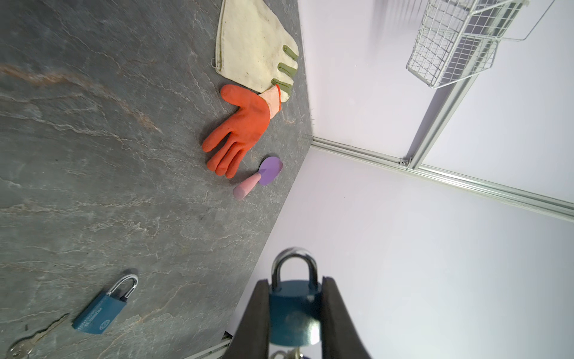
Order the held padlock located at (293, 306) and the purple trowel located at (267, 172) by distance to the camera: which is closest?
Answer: the held padlock
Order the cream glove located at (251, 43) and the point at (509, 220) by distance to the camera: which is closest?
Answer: the cream glove located at (251, 43)
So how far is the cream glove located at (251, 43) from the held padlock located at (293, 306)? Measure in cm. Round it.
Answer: 37 cm
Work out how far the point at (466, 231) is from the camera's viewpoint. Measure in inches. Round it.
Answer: 26 in
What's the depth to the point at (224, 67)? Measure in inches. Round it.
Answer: 12 in
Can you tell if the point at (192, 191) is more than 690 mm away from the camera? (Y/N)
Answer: N
